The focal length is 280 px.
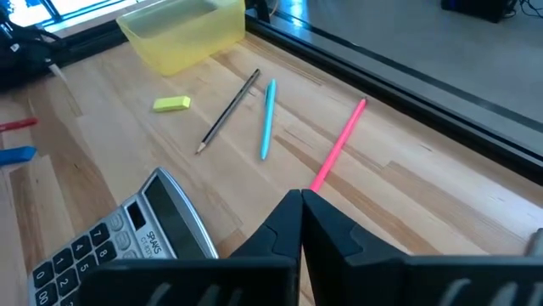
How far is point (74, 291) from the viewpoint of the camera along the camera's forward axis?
21.3 centimetres

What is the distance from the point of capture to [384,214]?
0.251 meters

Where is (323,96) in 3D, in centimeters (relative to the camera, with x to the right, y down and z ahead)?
(6.3, -7.6, 37.0)

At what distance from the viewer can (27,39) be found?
47.0 centimetres

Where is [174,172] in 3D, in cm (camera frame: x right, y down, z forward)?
(-11.5, 2.1, 30.8)

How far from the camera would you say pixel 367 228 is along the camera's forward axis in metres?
0.245

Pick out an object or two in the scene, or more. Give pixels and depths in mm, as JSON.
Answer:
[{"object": "light blue pencil", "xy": [267, 120], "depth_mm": 343}, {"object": "pink pencil", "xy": [338, 144], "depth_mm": 309}, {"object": "dark pen", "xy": [228, 111], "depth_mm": 364}, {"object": "yellow eraser", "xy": [171, 104], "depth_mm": 378}]

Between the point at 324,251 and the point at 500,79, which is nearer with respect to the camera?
the point at 324,251

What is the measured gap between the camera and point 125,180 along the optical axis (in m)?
0.306

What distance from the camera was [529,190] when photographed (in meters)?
0.252

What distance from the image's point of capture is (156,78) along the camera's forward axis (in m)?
0.438

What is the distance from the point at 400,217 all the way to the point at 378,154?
0.249ft

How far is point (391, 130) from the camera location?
31.9cm

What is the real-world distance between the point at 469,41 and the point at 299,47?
85.86 inches

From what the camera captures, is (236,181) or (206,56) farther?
(206,56)

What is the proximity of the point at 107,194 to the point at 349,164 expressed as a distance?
26.3cm

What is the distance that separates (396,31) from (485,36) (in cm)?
62.4

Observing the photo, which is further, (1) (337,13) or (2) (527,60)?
(1) (337,13)
